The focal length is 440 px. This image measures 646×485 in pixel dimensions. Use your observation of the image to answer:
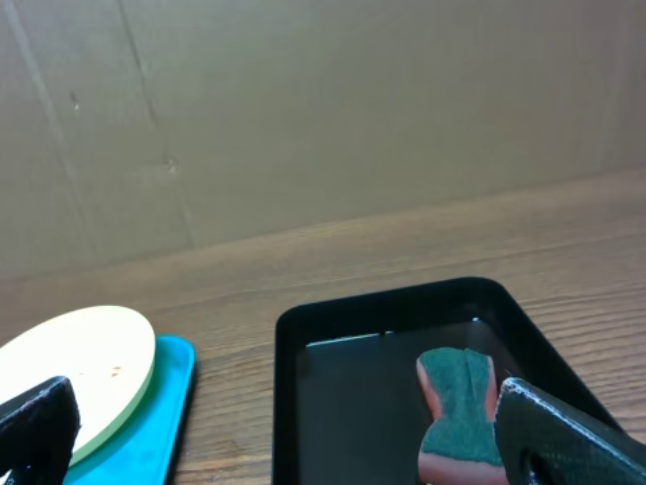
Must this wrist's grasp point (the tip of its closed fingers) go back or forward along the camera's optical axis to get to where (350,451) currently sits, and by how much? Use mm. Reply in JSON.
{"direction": "forward", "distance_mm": 195}

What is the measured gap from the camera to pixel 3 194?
58.6 cm

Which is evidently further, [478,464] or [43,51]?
[43,51]

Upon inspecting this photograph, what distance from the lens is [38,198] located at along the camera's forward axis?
59.2cm

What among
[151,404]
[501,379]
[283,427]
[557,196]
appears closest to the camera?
[283,427]

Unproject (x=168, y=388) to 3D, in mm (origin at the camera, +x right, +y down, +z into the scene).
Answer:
(-134, 127, 368)

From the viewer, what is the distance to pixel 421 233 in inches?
22.05

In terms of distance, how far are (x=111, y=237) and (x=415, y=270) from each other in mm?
439

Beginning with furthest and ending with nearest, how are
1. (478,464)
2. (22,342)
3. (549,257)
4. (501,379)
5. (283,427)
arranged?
1. (549,257)
2. (22,342)
3. (501,379)
4. (283,427)
5. (478,464)

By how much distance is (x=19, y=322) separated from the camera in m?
0.52

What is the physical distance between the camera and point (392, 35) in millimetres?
539

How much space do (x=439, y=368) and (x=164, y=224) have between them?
45.5cm

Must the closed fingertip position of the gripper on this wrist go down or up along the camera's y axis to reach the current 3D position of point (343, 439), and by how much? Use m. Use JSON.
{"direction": "down", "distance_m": 0.099}

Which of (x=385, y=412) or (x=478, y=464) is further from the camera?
(x=385, y=412)

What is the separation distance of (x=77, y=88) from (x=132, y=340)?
13.88 inches

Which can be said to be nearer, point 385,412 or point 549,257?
point 385,412

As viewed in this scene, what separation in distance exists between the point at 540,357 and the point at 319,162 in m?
0.38

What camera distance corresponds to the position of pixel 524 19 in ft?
1.78

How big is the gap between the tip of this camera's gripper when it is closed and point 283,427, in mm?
224

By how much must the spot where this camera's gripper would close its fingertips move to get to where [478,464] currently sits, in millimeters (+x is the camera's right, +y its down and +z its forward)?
(93, 87, 151)

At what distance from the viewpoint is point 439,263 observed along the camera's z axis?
49.1 cm

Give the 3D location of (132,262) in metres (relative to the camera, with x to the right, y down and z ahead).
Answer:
(-0.283, 0.029, 0.626)

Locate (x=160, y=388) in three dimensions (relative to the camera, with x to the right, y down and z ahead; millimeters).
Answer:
(-142, 127, 369)

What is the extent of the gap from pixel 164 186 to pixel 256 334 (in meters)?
0.29

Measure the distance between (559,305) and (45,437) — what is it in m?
0.41

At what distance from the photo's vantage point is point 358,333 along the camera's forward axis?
1.275ft

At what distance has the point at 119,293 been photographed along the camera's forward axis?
0.55m
